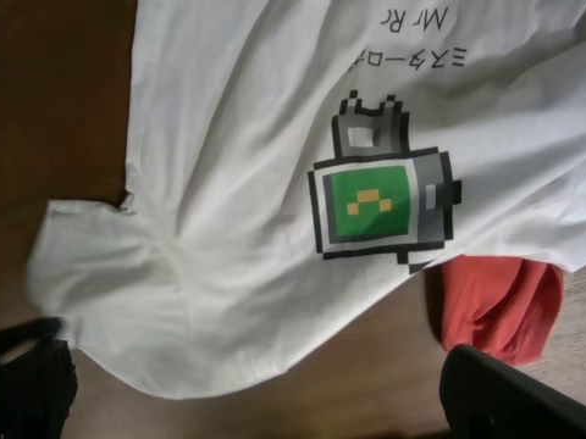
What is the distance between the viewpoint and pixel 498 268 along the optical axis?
352 millimetres

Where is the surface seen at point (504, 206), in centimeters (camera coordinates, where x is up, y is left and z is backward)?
(1.0, -15.8, -31.1)

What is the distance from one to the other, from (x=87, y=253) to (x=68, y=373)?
1.052 ft

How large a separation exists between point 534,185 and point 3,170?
464mm

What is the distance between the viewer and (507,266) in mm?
350

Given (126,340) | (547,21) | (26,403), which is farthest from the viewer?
(126,340)

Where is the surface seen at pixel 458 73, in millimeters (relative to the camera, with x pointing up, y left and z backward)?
(113, -128, -318)

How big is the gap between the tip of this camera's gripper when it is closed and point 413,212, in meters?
0.262

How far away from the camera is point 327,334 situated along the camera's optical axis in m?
0.368

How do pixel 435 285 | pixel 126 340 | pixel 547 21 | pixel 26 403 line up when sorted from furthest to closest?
pixel 126 340
pixel 435 285
pixel 547 21
pixel 26 403

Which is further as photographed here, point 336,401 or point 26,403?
point 336,401

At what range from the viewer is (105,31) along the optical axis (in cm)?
32.6

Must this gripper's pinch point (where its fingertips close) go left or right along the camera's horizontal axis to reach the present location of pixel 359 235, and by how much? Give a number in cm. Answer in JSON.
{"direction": "right", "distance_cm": 6.4}

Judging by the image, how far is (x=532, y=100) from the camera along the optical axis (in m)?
0.302

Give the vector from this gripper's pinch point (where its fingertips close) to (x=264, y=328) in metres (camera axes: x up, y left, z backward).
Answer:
(-0.070, 0.019, -0.284)

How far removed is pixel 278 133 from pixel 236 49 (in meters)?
0.077

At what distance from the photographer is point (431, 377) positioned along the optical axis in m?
0.383

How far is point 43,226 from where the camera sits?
37.1 cm

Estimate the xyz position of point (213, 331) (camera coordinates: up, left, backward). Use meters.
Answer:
(-0.110, 0.079, -0.384)

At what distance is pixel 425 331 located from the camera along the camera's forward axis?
0.372m

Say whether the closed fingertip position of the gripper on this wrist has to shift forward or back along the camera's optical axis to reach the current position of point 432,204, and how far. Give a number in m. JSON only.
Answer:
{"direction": "forward", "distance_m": 0.232}

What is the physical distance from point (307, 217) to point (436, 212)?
0.104 meters

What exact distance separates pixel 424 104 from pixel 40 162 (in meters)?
0.347

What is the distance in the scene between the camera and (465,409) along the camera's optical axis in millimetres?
89

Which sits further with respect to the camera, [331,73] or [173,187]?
[173,187]

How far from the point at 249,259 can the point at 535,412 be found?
305mm
